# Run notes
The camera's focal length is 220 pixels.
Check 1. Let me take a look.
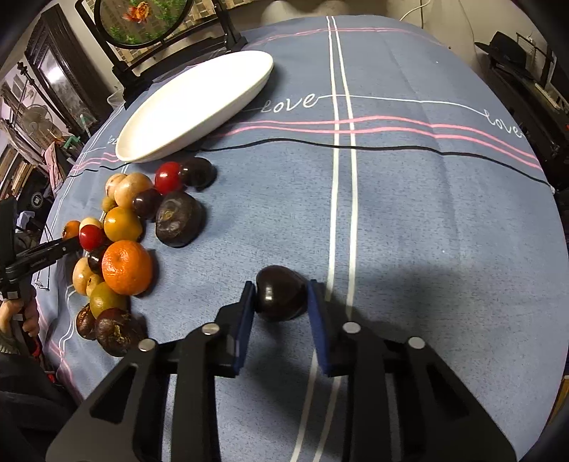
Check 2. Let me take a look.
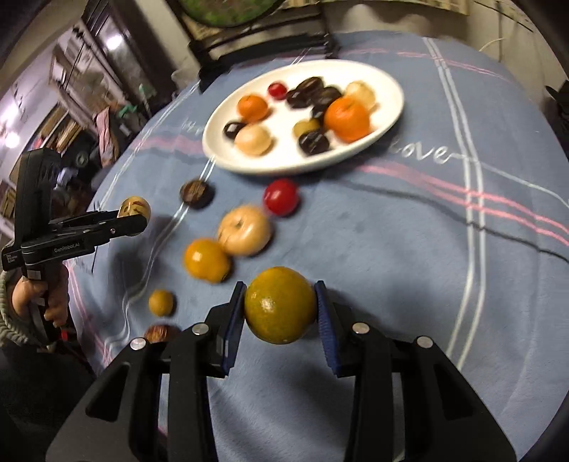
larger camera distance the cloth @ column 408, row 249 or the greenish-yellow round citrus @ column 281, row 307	cloth
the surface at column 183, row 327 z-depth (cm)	17.6
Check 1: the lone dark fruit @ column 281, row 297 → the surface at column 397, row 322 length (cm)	6.4
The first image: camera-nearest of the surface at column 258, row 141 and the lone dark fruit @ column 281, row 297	lone dark fruit @ column 281, row 297
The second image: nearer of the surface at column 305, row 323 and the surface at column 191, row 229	surface at column 305, row 323
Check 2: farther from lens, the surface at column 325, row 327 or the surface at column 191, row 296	surface at column 191, row 296
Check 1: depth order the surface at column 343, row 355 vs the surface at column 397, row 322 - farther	surface at column 397, row 322
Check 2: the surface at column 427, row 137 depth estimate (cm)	17.9
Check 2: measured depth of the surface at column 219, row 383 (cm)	14.1
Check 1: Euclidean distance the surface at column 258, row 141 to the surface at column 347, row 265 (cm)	13.3
